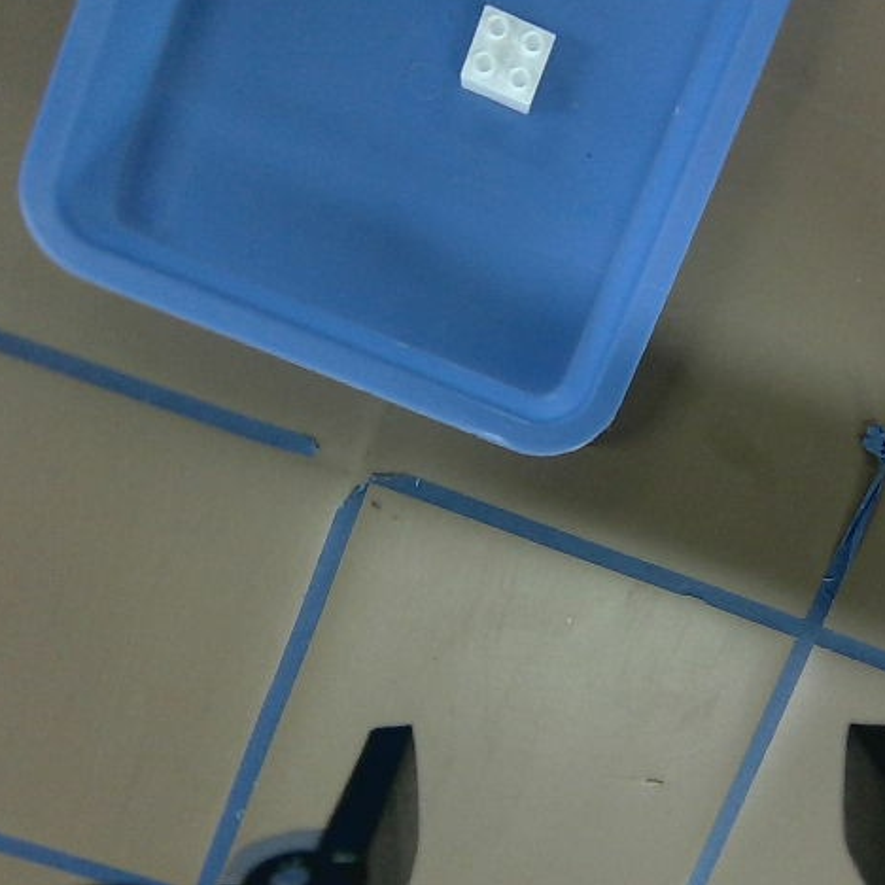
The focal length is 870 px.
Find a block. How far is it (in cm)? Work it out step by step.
Location: (511, 50)
Endpoints: (491, 99), (521, 19)
Apparent span = √((521 - 491)² + (99 - 19)²) = 85 px
Actual span ≈ 3.5 cm
Depth = focal length · actual span / apparent span = 870 · 3.5 / 85 = 35.8 cm
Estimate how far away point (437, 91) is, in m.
0.394
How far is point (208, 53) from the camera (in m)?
0.382
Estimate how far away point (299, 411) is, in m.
0.409
